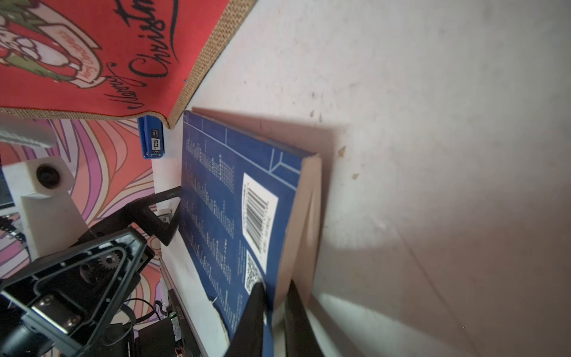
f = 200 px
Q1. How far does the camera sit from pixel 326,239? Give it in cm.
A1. Roughly 8.4 cm.

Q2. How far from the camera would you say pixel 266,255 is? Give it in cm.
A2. It's about 8.7 cm away.

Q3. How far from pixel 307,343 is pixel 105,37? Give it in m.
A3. Around 0.199 m, point to point.

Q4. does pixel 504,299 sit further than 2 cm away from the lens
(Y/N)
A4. Y.

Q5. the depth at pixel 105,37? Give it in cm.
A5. The depth is 13.5 cm.

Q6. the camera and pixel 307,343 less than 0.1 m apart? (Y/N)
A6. Y.

